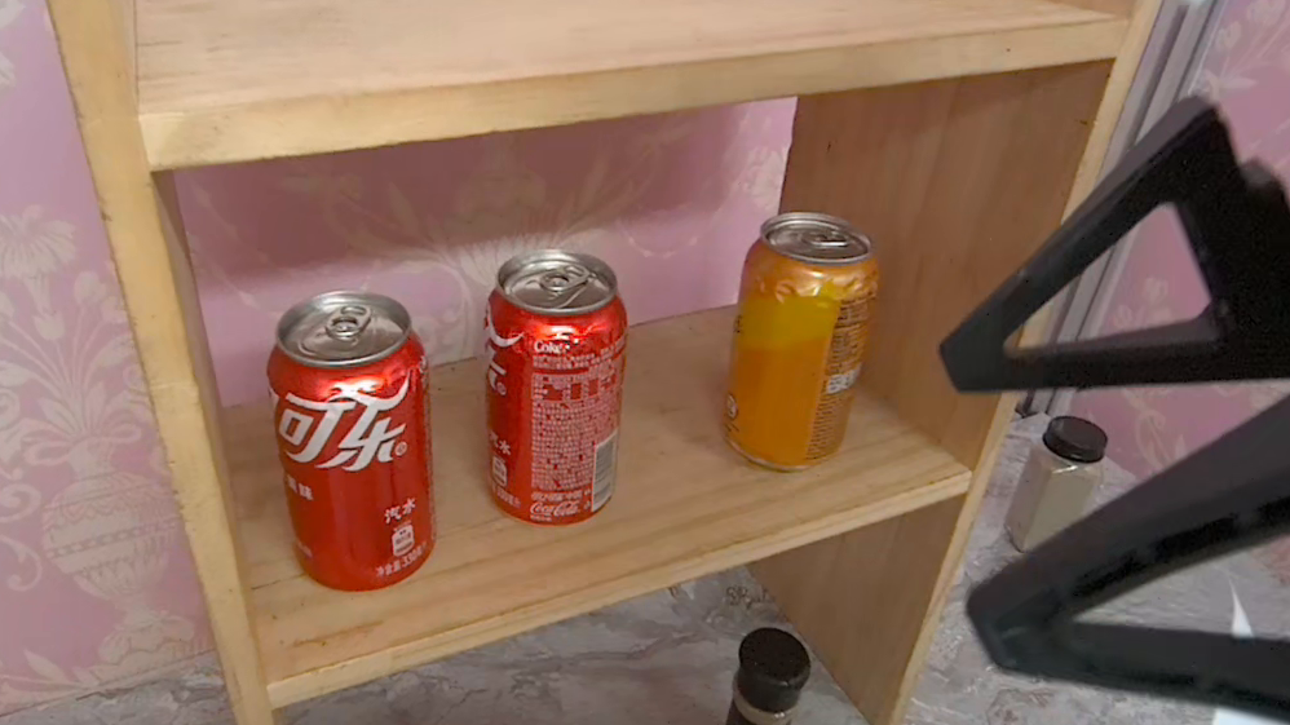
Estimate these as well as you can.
Prompt: Compared to the rack located at (955, 34), does the red cola can located at (344, 357) lie to the left or the right in this wrist-camera image?
[1] left [2] right
Response: 1

Prompt: Does the red cola can located at (344, 357) exceed the width that fits between gripper fingers opened to 10 centimeters?
[1] No [2] Yes
Response: 1

Prompt: Judging by the image, which way, down or up, should the rack located at (955, 34) go to reach the orange can located at (809, 287)?
[1] up [2] down
Response: 2

Prompt: Taking the red cola can located at (344, 357) as reference, does the orange can located at (809, 287) lie to the right or left of it in the picture?
[1] left [2] right
Response: 2

Prompt: If the robot picked up the orange can located at (809, 287), which way would it have to carry it in the image to reach the small black-lidded jar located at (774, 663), down or up?
[1] down [2] up
Response: 1

Prompt: Is the orange can located at (809, 287) more than 9 centimeters in width?
[1] No [2] Yes
Response: 1

Prompt: Direction check: does moving the red cola can located at (344, 357) to the small black-lidded jar mean going left or right in the image?
[1] left [2] right
Response: 2

